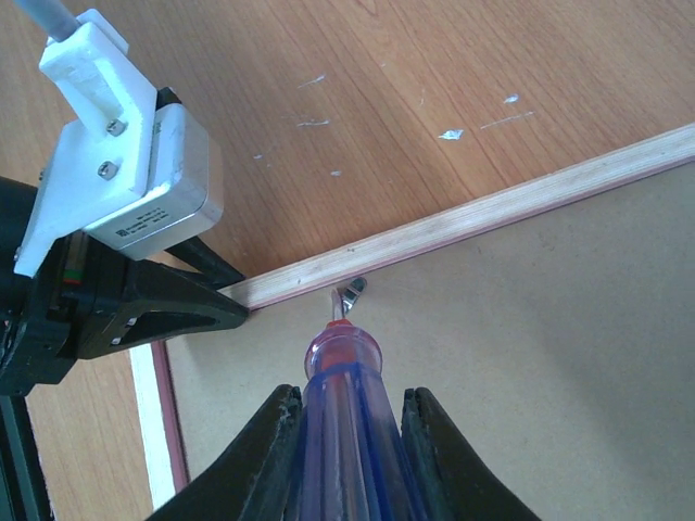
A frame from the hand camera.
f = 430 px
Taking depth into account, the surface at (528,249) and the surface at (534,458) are 0.10 meters apart.
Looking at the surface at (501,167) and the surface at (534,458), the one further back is the surface at (501,167).
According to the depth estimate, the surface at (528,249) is 0.22 meters from the camera.
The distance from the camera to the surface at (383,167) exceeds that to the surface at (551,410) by 0.05 meters.
